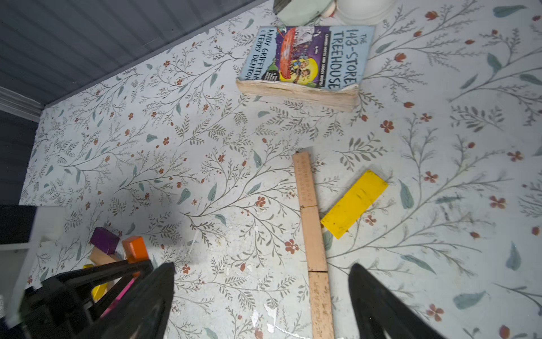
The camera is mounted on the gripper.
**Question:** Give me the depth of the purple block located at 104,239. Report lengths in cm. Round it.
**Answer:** 37cm

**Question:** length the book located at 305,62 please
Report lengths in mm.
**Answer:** 194mm

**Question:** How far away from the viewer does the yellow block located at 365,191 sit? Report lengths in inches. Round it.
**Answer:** 10in

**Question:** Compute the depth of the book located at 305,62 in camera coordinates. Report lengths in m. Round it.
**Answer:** 0.30m

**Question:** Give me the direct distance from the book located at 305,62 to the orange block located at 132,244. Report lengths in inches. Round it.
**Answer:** 13in

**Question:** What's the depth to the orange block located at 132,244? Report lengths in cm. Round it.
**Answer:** 23cm

